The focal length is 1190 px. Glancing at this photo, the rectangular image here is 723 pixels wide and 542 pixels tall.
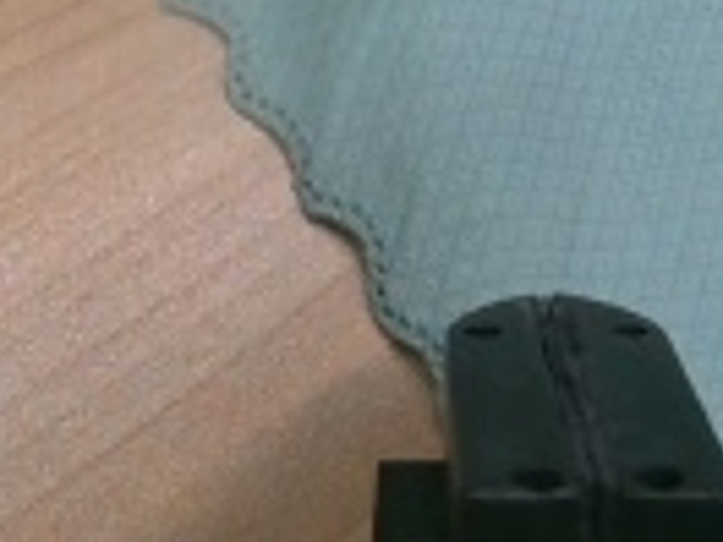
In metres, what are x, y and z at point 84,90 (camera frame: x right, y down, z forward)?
(-0.029, -0.019, 0.128)

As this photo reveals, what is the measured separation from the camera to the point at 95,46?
130mm

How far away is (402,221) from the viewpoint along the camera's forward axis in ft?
0.41

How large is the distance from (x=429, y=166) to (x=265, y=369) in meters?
0.03

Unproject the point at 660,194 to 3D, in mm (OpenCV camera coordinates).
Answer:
(33, -8, 128)

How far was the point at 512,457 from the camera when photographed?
7.7 cm

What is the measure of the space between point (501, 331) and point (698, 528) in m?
0.03

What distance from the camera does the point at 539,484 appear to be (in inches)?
2.95

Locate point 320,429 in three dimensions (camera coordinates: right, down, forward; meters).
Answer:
(-0.004, 0.015, 0.115)

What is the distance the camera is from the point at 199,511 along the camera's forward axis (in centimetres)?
11.1

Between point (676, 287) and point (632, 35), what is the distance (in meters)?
0.03

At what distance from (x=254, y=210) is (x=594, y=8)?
47mm

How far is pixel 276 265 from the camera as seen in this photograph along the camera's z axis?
0.399 ft

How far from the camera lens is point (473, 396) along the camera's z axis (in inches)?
3.30

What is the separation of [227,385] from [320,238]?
0.02m

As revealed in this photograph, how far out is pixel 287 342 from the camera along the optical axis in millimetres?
118

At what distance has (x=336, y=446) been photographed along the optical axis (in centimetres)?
11.4

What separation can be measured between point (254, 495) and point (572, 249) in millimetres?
42
